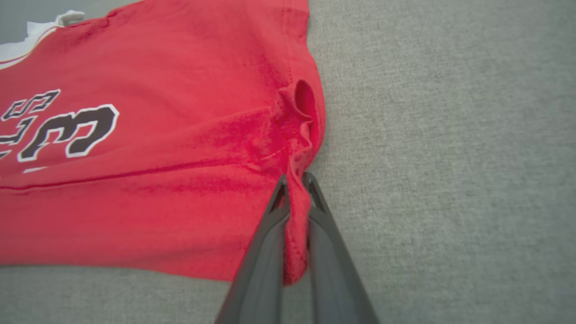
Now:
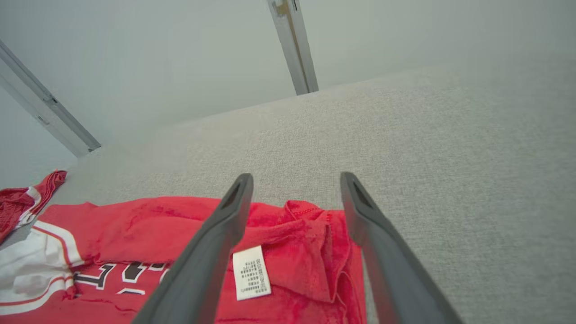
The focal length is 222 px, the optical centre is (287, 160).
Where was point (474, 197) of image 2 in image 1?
[465, 26]
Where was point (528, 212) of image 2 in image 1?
[526, 39]
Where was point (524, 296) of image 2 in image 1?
[522, 119]
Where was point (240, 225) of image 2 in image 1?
on the gripper
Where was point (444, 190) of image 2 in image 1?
[431, 21]
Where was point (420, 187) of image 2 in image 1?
[401, 20]
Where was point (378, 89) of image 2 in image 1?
out of view
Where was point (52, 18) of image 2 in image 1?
out of view
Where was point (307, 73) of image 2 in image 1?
out of view
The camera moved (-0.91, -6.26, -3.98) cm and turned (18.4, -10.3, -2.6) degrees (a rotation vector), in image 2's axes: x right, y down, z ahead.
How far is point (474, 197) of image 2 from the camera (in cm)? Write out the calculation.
Match in image 1: (465, 26)
Lens distortion: too large to triangulate
Estimated depth ≈ 16.6 cm
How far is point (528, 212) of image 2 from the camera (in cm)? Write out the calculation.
Match in image 1: (526, 39)
Lens distortion: too large to triangulate
Estimated depth ≈ 14.7 cm
